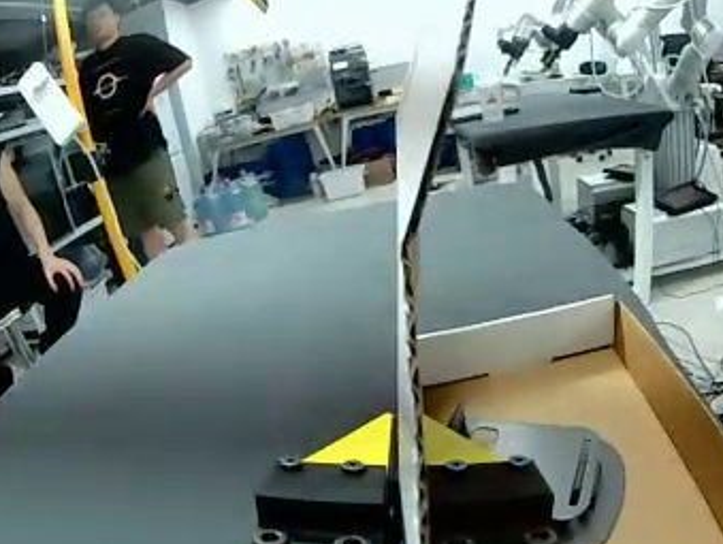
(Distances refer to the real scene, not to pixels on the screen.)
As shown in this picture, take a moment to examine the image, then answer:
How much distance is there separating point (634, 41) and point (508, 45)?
2.823 feet

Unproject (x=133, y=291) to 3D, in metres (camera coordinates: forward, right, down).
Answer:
(0.643, -0.359, 0.032)

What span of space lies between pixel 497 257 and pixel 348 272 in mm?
166

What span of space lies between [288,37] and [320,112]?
1041 mm

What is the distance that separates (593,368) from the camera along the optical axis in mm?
259

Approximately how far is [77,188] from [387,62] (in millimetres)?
3303

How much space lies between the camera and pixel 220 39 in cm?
459.1

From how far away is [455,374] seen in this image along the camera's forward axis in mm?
288

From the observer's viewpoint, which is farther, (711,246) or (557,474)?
(711,246)

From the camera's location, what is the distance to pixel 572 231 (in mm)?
461

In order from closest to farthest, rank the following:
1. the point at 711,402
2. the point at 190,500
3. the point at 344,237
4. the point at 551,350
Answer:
the point at 190,500
the point at 551,350
the point at 344,237
the point at 711,402

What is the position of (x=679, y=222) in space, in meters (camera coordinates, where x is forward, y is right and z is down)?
(1.426, 1.226, -0.184)

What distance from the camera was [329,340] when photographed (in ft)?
1.25

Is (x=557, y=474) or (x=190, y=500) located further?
(x=190, y=500)

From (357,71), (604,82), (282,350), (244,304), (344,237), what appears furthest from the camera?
(357,71)

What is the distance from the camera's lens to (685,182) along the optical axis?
160.0 centimetres

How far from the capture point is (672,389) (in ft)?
0.62

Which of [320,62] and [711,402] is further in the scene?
[320,62]

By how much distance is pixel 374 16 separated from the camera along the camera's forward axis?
4257 millimetres

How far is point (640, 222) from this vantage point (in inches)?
53.66

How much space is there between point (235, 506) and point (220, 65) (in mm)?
5387

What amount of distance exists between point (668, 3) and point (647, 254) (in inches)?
35.36

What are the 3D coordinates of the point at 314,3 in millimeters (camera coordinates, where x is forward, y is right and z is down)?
(4289, -578, -2921)
